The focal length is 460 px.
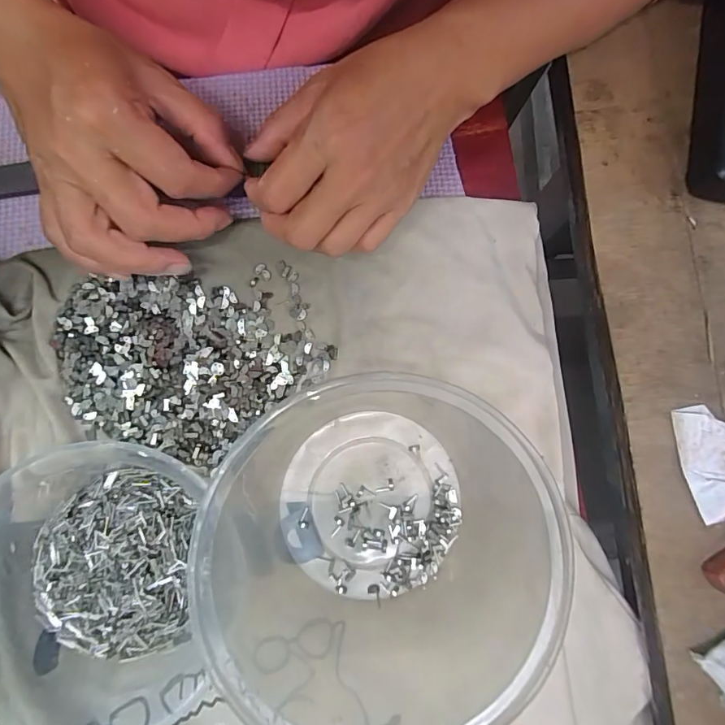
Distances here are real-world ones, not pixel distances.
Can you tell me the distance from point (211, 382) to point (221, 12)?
0.228 m

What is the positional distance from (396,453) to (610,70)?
25.6cm

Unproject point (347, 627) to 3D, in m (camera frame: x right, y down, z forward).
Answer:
(-0.007, 0.135, 0.255)

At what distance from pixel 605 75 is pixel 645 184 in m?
0.072

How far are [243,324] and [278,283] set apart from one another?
0.100ft

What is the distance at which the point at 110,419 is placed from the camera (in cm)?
24.4

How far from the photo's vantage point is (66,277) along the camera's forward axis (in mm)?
248

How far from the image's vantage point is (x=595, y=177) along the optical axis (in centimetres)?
24.2

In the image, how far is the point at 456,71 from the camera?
0.691 ft

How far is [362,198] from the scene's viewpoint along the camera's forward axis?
21.5 centimetres

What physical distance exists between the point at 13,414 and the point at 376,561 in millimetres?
205

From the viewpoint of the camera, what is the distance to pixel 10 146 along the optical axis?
10.46 inches

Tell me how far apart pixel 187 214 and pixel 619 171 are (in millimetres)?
234

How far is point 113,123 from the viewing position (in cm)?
18.7

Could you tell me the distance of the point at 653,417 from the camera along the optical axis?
23.3cm

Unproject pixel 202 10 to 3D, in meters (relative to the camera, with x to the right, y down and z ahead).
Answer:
(-0.100, -0.221, 0.266)

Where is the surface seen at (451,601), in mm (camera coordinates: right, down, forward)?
(47, 121, 250)

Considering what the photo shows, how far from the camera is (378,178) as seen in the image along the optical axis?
0.210 metres
